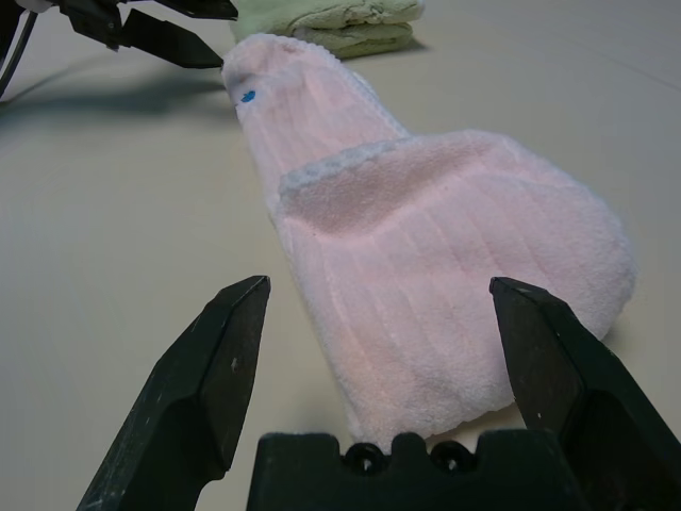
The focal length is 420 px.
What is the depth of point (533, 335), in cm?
9.7
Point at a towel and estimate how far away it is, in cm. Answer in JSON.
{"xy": [402, 351], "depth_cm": 16.7}
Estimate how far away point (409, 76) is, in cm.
39.2
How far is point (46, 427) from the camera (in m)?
0.152
